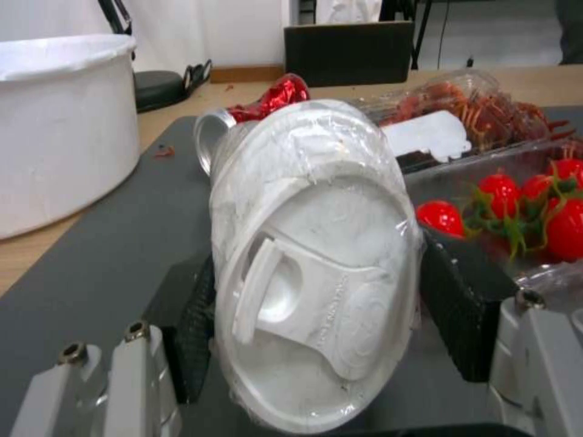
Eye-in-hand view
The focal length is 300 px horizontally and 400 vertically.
<question>Estimate depth: the white lid seen at (x=316, y=273). Answer in a sentence.</question>
<answer>The z-distance from the camera to the white lid seen at (x=316, y=273) is 9.5 cm.</answer>
<question>Estimate how far from the lens the spot at pixel (x=406, y=385) is. Answer in a sentence.</question>
<answer>The camera depth at the spot at pixel (x=406, y=385) is 14.4 cm.</answer>
<question>How far away from the viewer does the spot at pixel (x=174, y=152) sit? Answer in a sentence.</question>
<answer>The depth of the spot at pixel (x=174, y=152) is 35.1 cm.</answer>
<question>Tell me if the spot at pixel (x=461, y=161) is nearer to the camera than 40 cm.</question>
<answer>Yes</answer>
